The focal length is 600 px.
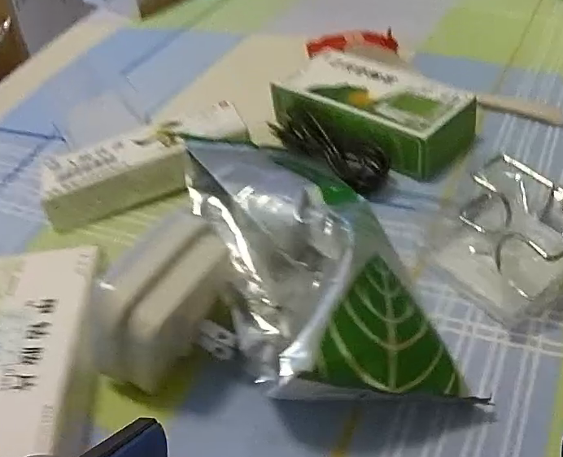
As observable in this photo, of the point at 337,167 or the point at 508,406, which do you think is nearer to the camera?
the point at 508,406

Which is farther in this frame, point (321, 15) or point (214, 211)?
point (321, 15)

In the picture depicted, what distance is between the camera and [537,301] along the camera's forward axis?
26.1cm

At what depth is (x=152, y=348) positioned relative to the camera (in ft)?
0.706

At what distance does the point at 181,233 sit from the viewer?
238 millimetres

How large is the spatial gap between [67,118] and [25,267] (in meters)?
0.196

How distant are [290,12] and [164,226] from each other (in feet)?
1.147

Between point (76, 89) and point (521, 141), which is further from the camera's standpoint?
point (76, 89)

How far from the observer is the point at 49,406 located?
0.219m

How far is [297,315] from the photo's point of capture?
0.221 meters

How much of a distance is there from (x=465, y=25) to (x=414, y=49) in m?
0.064

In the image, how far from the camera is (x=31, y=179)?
396mm

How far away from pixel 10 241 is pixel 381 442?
0.824ft

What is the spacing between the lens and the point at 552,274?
268 mm

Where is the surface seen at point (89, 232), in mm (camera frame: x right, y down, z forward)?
(-112, 1, 343)

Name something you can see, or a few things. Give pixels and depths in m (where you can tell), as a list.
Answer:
- clear plastic tray (521, 229)
- foil pouch (342, 302): 0.219 m

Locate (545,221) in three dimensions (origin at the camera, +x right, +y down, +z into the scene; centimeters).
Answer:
(13.1, -0.5, 28.7)

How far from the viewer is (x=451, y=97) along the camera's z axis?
0.337 m
